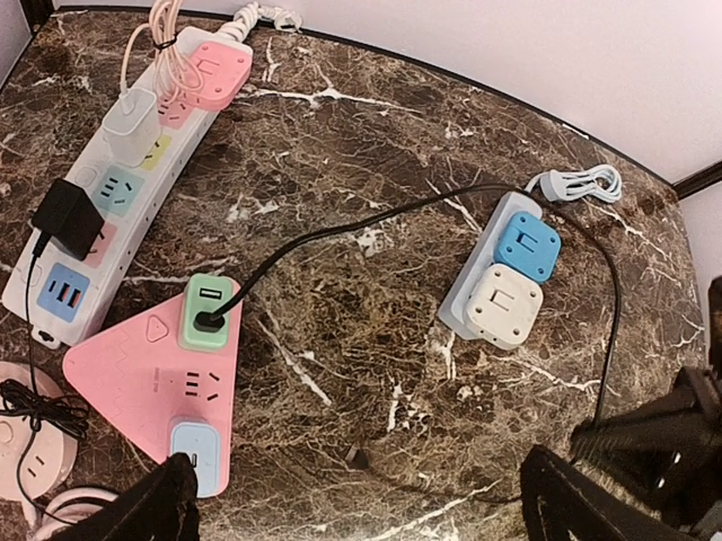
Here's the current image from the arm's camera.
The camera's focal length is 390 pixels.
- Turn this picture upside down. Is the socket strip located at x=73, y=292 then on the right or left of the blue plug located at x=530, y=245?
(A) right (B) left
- A
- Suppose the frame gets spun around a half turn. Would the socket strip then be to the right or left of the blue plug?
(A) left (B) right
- B
